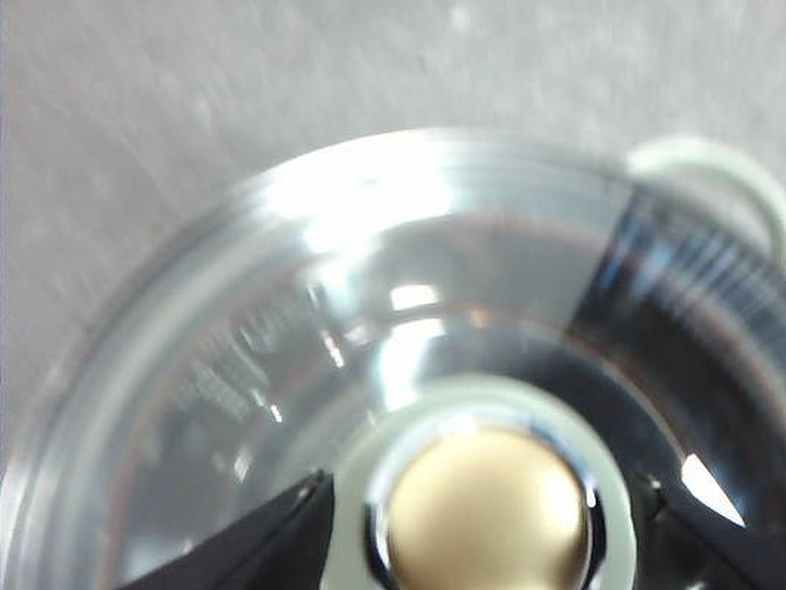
The fingertips will meet the knob near (484, 536) after a gripper-frame move of 0.1 cm to the right, 0.2 cm down and 1.3 cm back.
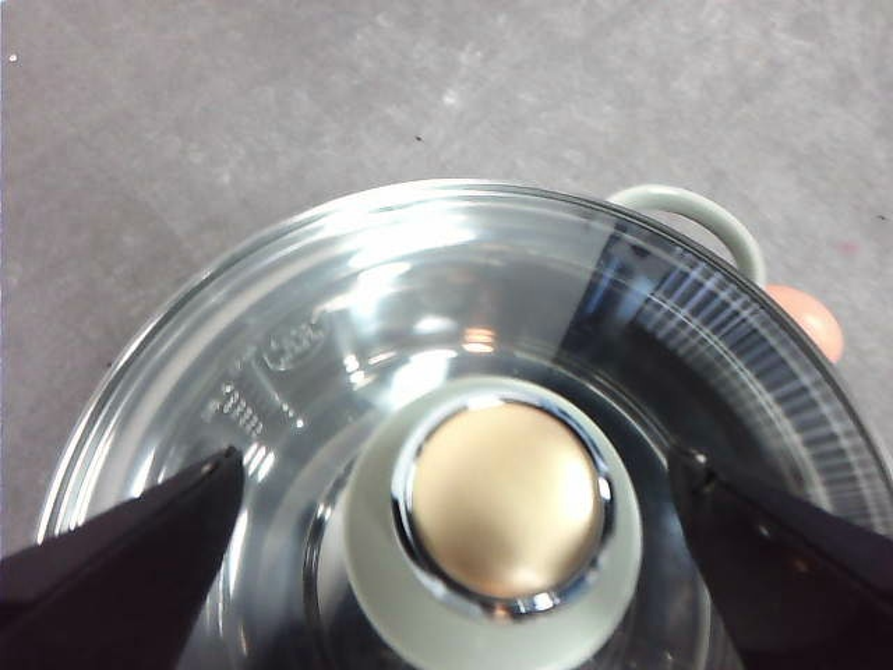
The fingertips will meet the knob near (504, 515) after a gripper-frame move of 1.0 cm to the right, 0.8 cm down and 0.7 cm back.
